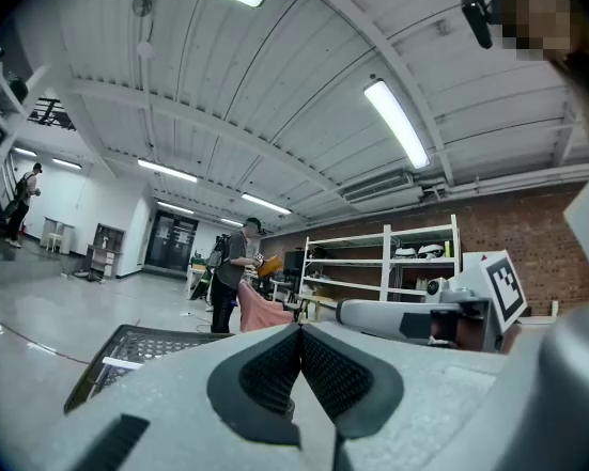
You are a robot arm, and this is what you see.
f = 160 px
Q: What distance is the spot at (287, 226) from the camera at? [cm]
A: Around 632.6 cm.
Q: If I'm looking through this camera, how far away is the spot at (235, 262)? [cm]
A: Estimated at 172.1 cm.
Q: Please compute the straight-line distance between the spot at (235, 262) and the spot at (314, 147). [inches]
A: 79.7 in or so.
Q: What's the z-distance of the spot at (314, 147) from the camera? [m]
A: It's 2.352 m away.
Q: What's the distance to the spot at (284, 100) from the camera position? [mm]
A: The depth is 1642 mm.
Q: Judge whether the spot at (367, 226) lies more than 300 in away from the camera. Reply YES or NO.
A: NO
